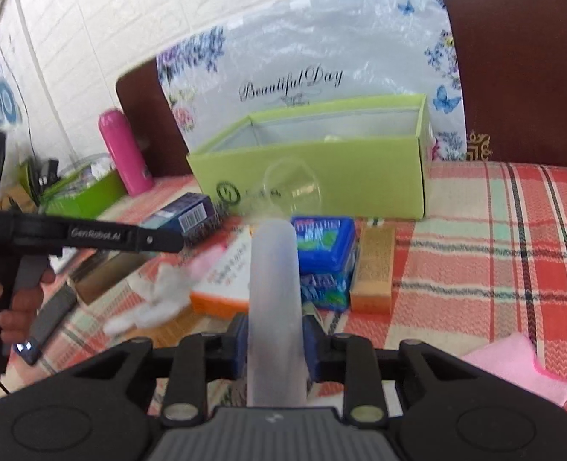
Looking through the camera, the surface at [178, 135] is about 23 inches away.
The scene depth at the surface at [201, 292] is 10 inches.
Measured from the camera, the surface at [366, 351] is 3 inches away.
The camera sees the surface at [202, 4] at a depth of 16 inches.
